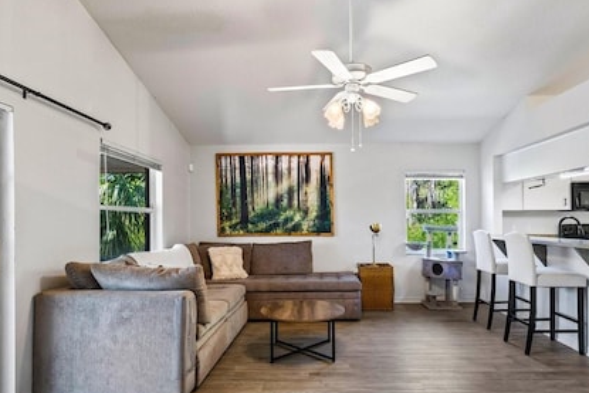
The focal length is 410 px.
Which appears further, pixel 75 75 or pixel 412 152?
pixel 412 152

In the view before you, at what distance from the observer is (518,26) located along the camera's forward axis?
11.5 ft

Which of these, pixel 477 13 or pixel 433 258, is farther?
pixel 433 258

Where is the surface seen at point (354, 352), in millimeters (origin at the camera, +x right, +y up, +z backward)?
(545, -1417, -3628)

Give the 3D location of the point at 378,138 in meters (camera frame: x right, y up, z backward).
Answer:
(1.20, 0.81, -5.81)

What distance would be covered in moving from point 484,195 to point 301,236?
2676 millimetres

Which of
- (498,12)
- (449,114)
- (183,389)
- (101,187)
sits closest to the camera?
(183,389)

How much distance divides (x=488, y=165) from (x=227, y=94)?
3595mm

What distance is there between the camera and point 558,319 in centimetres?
394

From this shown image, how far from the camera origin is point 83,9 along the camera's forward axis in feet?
11.3

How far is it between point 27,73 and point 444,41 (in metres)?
3.30

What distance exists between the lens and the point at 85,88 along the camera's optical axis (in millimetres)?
3478

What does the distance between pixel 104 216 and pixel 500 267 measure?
4161mm

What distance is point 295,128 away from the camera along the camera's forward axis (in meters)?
5.53

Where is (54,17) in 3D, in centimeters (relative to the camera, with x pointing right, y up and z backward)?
(-170, 126, -310)

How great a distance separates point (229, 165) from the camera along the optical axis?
610 cm

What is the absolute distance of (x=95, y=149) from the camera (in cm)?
362

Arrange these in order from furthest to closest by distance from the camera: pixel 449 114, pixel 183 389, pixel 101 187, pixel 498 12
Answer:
pixel 449 114 → pixel 101 187 → pixel 498 12 → pixel 183 389

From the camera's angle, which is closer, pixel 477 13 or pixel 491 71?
pixel 477 13

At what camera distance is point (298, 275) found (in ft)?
17.8

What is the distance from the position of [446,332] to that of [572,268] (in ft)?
4.43

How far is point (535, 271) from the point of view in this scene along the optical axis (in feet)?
11.4

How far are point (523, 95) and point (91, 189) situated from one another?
4.58 meters
